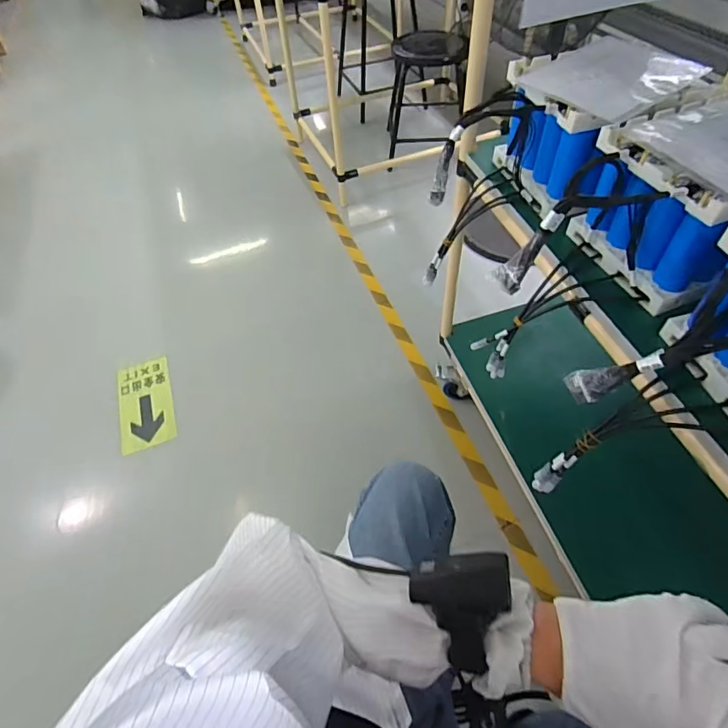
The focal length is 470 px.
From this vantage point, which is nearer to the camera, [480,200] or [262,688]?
[262,688]

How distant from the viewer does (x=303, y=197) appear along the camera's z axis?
186.9 centimetres

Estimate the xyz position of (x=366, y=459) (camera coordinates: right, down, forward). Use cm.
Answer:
(0.8, 23.5, 124.4)

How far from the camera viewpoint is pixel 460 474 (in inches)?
46.88

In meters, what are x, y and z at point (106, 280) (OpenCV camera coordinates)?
(-0.999, -0.334, 1.841)

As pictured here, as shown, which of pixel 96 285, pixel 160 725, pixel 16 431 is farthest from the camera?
pixel 96 285

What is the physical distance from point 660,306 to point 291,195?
1.661 metres

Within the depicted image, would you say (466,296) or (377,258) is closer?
(466,296)

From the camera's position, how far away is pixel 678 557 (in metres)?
0.793

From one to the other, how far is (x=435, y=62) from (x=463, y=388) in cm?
134.7

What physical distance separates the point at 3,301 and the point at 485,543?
68.06 inches

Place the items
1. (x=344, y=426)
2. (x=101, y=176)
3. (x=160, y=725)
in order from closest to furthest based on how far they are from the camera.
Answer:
(x=160, y=725) < (x=344, y=426) < (x=101, y=176)

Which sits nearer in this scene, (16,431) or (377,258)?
(16,431)

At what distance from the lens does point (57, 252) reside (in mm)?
1823

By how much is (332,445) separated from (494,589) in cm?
94.2

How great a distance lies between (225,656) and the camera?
0.865 feet

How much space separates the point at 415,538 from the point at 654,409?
0.320 metres

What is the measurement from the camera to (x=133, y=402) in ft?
4.507

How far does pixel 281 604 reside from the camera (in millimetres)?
338

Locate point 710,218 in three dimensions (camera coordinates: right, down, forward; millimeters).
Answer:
(346, -147, 453)

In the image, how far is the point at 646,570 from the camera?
830 millimetres

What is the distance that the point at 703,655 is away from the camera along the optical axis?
313 mm

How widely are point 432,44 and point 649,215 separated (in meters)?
1.572
